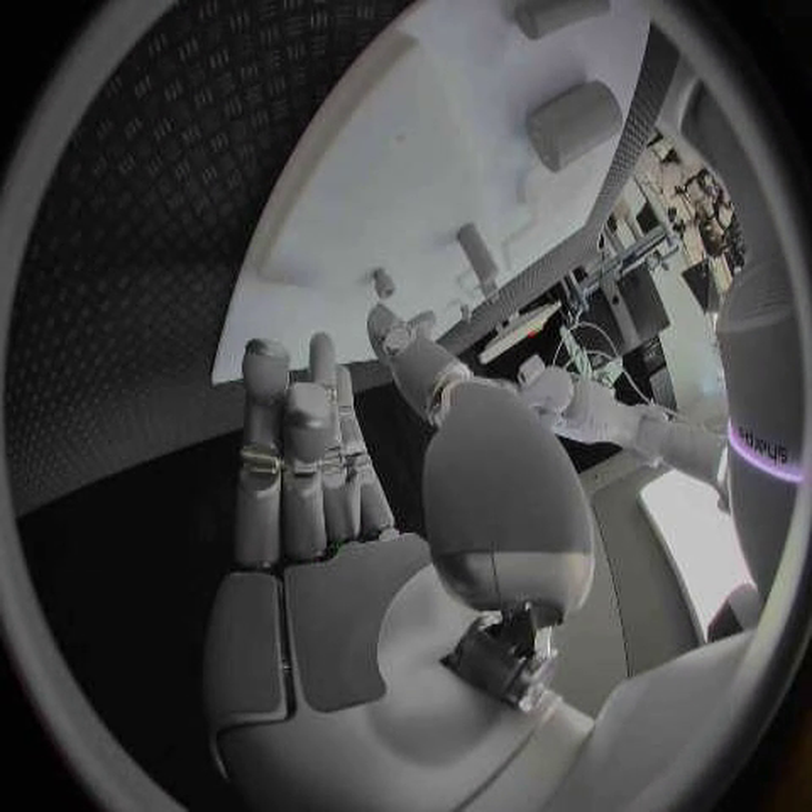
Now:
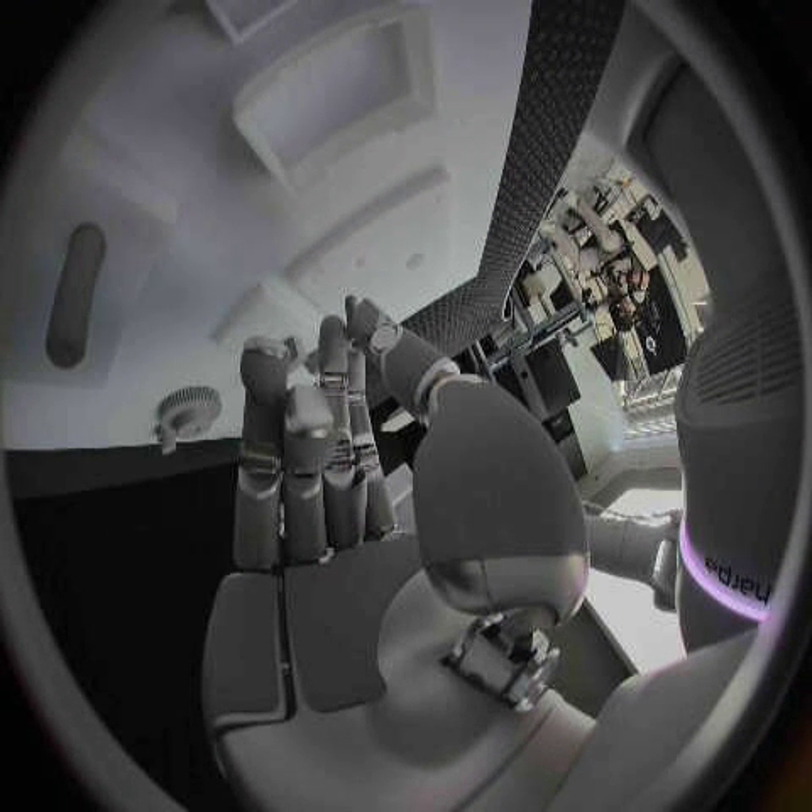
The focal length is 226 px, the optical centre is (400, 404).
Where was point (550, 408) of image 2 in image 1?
[642, 336]
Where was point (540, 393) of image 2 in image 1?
[632, 319]
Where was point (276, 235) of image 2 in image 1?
[510, 226]
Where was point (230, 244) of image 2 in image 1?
[494, 231]
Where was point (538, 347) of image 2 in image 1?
[628, 272]
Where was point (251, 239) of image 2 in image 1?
[501, 229]
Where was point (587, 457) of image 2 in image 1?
[678, 397]
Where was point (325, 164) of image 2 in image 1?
[539, 198]
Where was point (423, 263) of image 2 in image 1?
[559, 229]
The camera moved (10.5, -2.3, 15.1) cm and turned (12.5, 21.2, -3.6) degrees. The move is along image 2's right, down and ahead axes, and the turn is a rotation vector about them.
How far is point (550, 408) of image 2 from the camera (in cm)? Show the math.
Same point in image 1: (642, 336)
Lens distortion: too large to triangulate
Depth by eye: about 102.2 cm
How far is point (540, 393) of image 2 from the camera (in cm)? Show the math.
Same point in image 1: (632, 319)
Lens distortion: too large to triangulate
Depth by eye: about 104.4 cm
